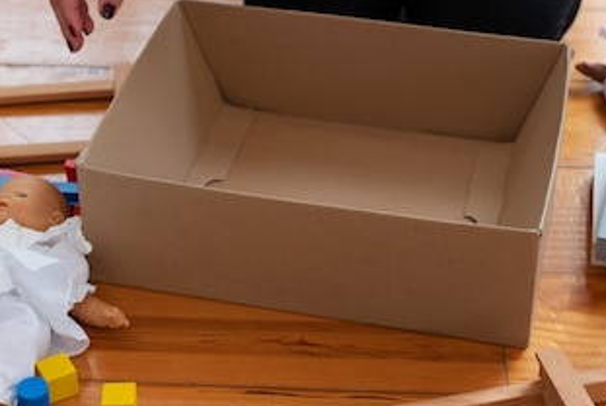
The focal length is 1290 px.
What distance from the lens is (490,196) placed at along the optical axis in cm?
124

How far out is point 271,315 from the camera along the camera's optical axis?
45.0 inches

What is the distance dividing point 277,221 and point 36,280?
208 millimetres

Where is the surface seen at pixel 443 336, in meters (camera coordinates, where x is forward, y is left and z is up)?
(1.12, -0.12, -0.12)

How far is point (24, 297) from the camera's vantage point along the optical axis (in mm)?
1091

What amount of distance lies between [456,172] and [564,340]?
0.23 metres

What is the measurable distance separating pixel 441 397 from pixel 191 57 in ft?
1.48

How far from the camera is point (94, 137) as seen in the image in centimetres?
112

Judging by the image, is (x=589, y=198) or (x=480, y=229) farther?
(x=589, y=198)

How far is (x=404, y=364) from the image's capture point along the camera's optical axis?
110 cm

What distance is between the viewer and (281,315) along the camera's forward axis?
114 centimetres

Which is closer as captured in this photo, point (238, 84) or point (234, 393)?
point (234, 393)

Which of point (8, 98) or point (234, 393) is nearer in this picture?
point (234, 393)

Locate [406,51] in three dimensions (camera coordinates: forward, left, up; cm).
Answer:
(127, -10, 15)

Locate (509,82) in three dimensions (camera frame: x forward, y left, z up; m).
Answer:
(1.25, -0.20, 0.12)

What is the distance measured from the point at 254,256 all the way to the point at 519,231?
23 centimetres

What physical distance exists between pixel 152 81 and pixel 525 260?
0.41 m

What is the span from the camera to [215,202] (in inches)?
41.7

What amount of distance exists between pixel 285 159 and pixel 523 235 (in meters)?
0.36

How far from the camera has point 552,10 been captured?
4.49ft

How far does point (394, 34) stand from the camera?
1259 millimetres
